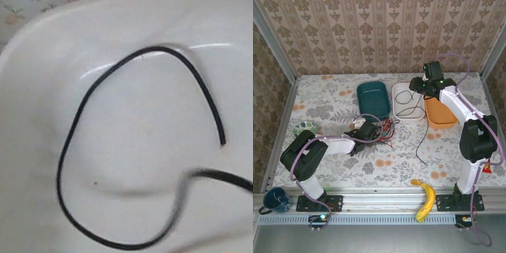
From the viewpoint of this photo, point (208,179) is 26 centimeters away.
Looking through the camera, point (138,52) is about 28 centimeters away.
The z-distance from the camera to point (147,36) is 27 centimeters.
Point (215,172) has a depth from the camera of 26 centimeters.
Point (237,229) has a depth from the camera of 25 centimeters.
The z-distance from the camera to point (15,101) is 26 centimeters.
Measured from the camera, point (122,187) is 28 centimeters away.
